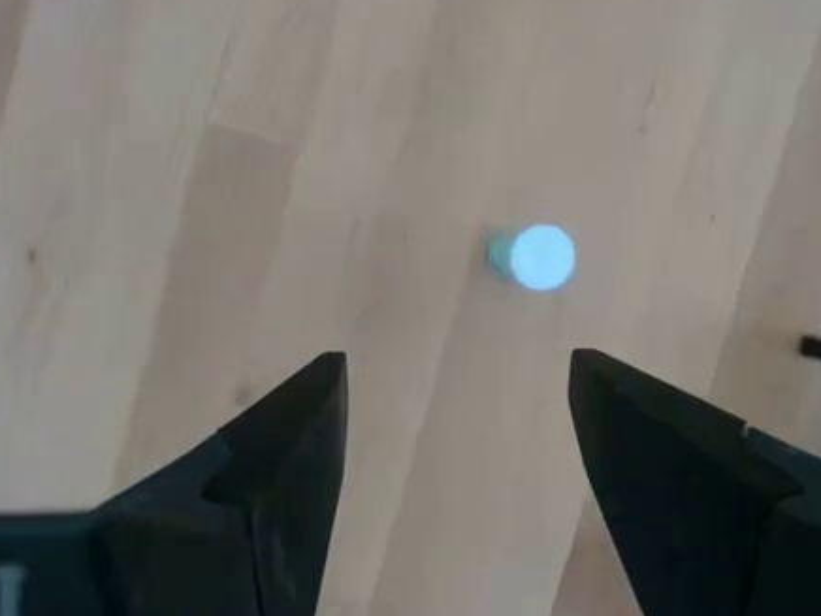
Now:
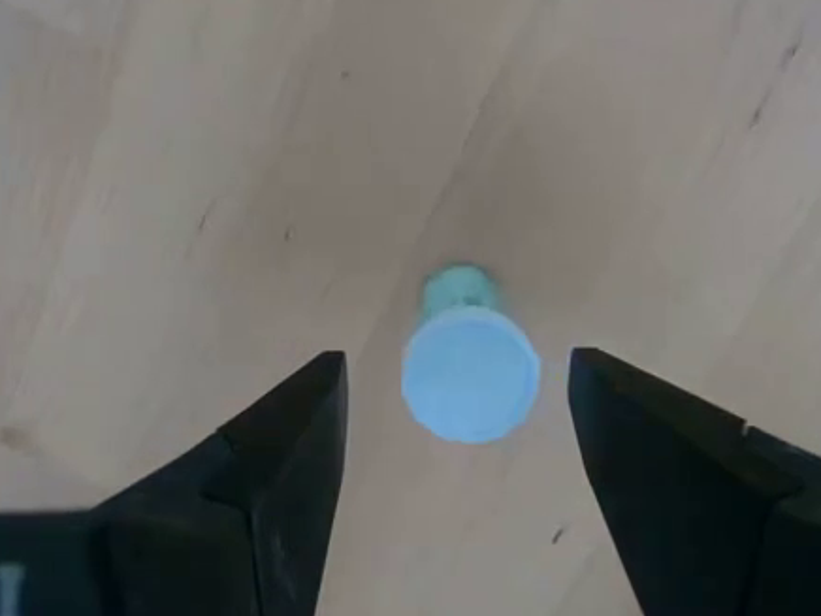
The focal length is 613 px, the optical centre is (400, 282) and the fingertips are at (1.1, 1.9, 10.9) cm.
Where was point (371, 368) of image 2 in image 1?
[461, 318]
